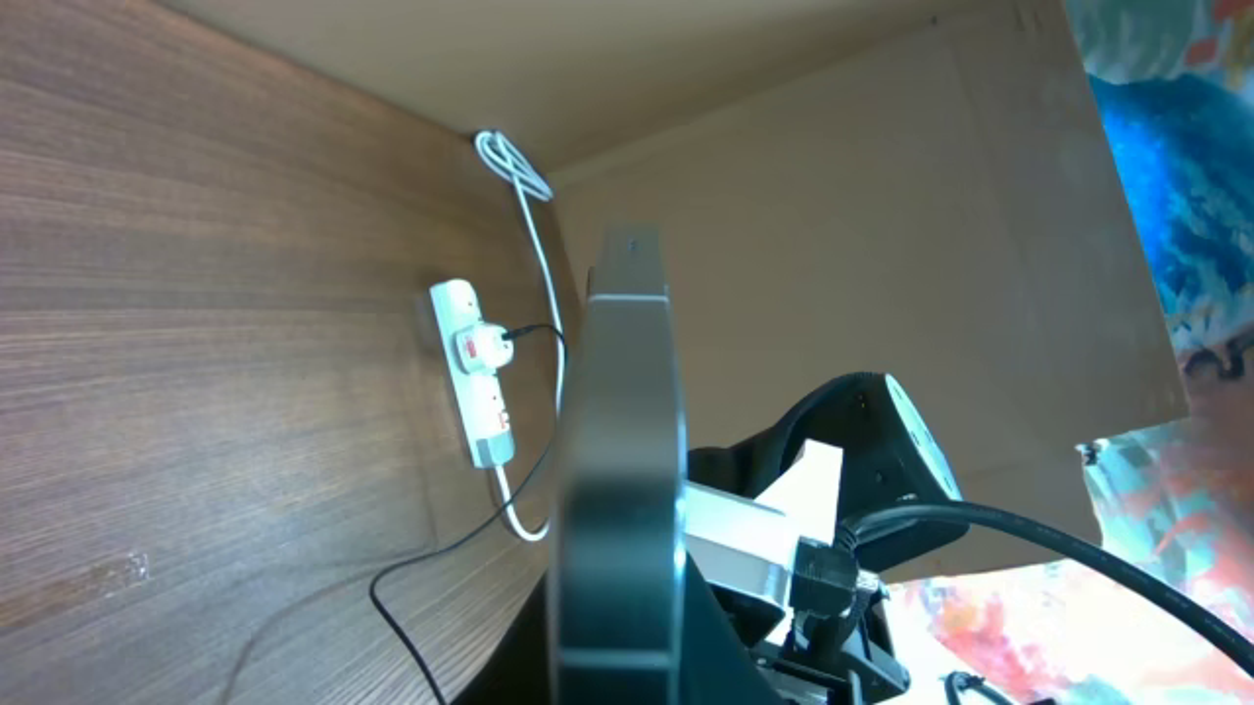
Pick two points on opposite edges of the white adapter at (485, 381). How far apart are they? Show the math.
True size ≈ 20.1 cm
Edges: (460, 280), (506, 460)
Apparent size = sqrt((506 - 460)^2 + (460 - 280)^2) = 186 px
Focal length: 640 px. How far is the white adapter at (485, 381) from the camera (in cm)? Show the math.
Depth = focal length * true size / apparent size = 640 * 20.1 / 186 = 69.2 cm
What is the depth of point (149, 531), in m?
0.359
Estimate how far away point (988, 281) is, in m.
0.862
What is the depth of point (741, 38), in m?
0.779
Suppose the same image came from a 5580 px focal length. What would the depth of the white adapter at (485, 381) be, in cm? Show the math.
Depth = focal length * true size / apparent size = 5580 * 20.1 / 186 = 603.0 cm
